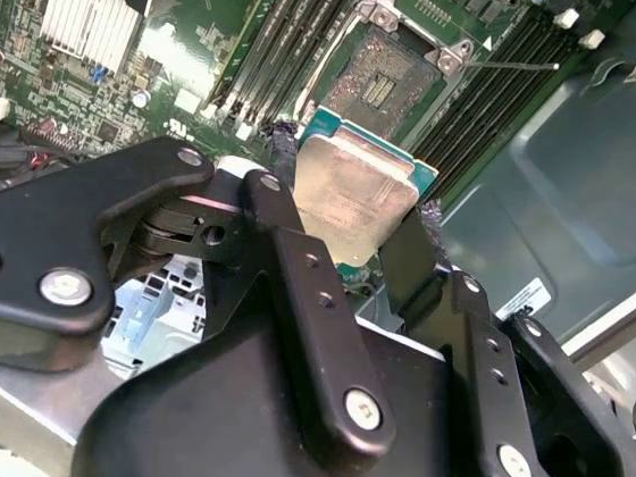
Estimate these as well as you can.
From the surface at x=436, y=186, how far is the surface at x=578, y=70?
~0.107m

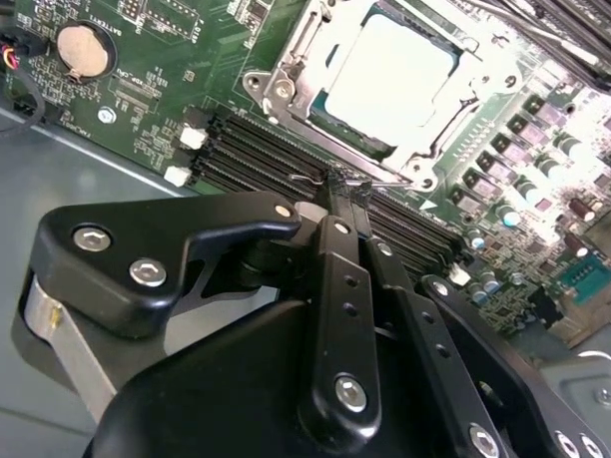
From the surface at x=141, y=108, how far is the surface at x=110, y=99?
~0.014m

